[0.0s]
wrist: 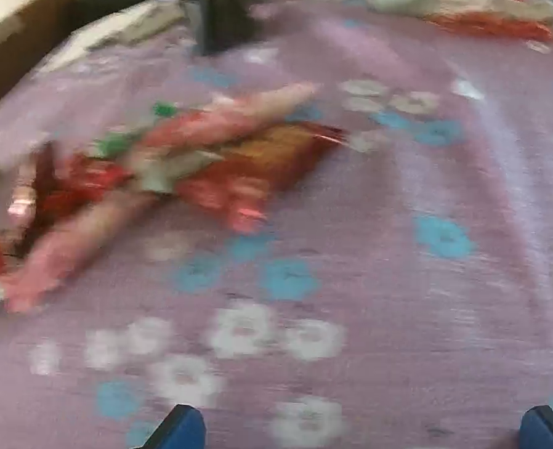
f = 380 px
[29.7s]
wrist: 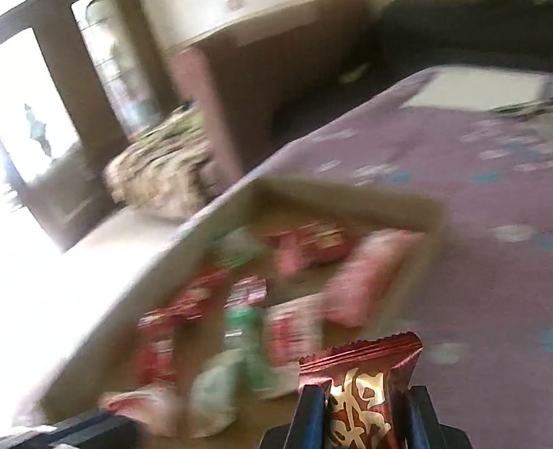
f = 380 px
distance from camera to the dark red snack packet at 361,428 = 9.6 centimetres
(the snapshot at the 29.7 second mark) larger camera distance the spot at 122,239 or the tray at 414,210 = The spot at 122,239
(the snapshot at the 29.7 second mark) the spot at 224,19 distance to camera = 246.4 centimetres
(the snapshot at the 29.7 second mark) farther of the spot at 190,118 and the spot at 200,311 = The spot at 190,118
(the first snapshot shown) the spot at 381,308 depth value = 13.1 centimetres
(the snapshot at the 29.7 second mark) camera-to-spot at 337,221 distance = 32.3 centimetres
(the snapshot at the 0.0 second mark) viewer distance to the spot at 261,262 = 15.8 centimetres
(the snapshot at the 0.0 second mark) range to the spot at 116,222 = 18.5 centimetres
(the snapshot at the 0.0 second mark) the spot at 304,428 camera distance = 10.9 centimetres
